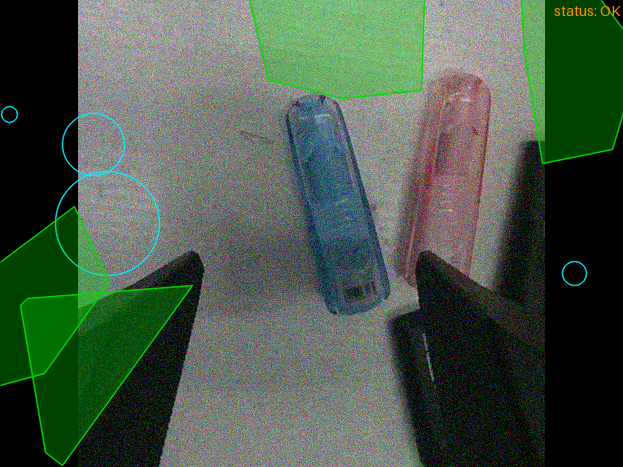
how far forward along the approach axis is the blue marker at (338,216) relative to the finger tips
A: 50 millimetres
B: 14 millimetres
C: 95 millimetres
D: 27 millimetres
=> D
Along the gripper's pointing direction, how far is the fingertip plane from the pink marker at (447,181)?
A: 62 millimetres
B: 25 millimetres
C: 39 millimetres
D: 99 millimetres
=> C
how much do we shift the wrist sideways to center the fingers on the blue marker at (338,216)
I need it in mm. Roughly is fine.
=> right: 12 millimetres
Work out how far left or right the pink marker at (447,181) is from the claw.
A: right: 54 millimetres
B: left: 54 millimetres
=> A
